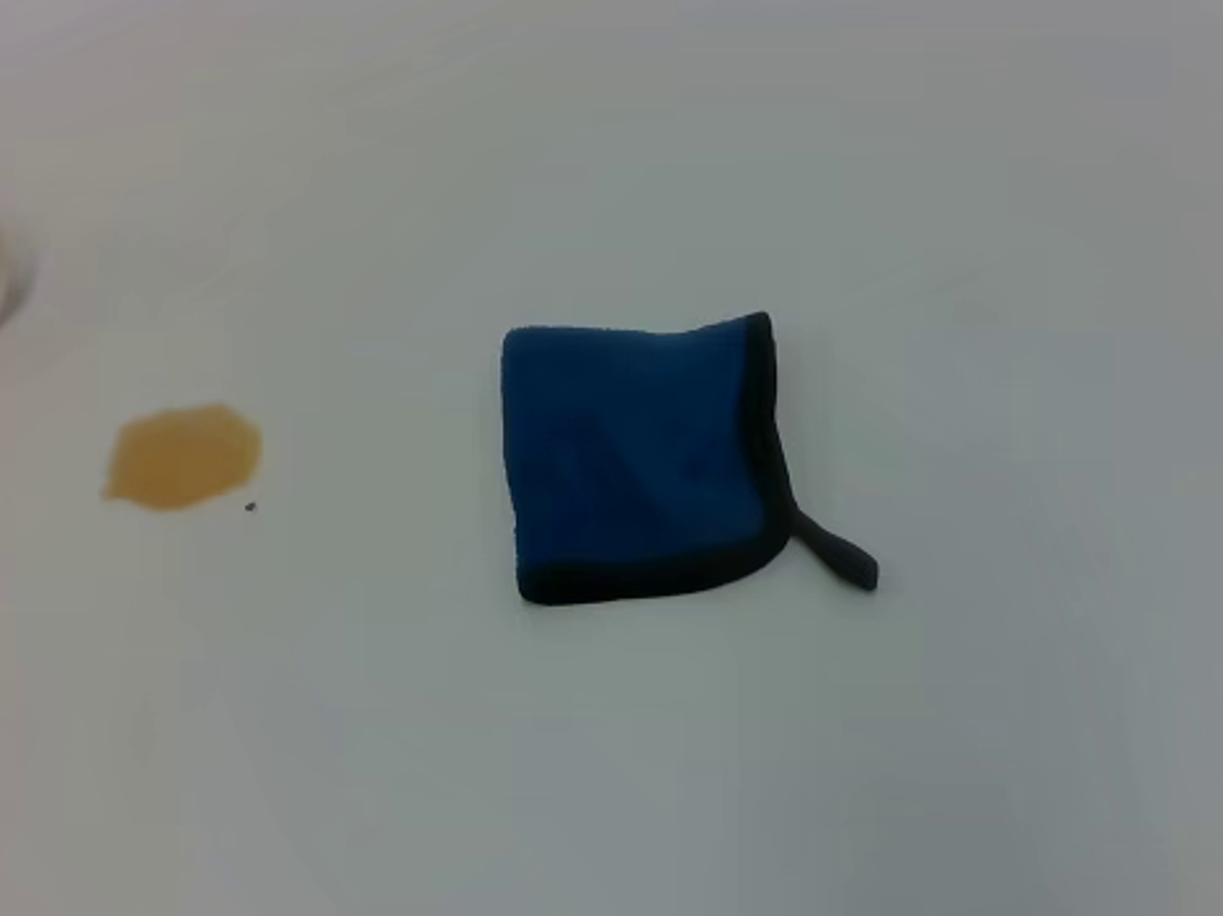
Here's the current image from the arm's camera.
Straight-line distance, the rag at [628, 468] to the stain at [184, 455]: 6.9 inches.
The rag sits 22.9 inches from the camera.
The estimated width of the stain is 2.2 inches.
